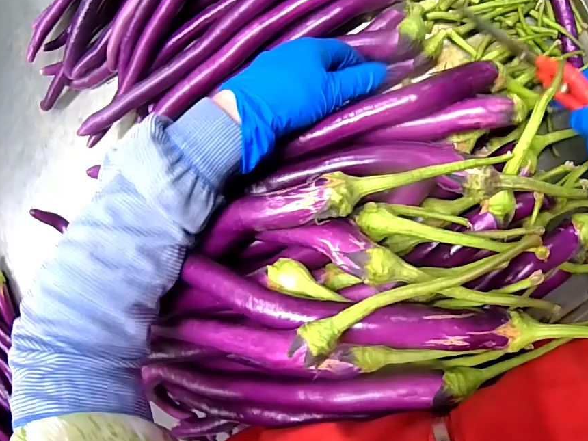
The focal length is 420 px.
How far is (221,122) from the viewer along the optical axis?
0.247m

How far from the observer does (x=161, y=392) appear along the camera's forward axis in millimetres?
419

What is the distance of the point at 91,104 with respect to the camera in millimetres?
446

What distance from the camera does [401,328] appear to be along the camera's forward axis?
214 mm

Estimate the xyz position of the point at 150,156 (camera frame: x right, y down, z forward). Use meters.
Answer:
(-0.084, -0.034, 0.231)

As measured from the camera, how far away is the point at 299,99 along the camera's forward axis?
26.1 cm

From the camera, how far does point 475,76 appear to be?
27.8cm

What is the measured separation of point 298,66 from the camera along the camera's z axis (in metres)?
0.259

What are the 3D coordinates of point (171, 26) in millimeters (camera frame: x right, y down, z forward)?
(-131, -184, 374)

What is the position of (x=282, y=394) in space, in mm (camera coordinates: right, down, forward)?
(-14, 126, 287)

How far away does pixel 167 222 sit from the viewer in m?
0.239

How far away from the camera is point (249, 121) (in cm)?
24.6
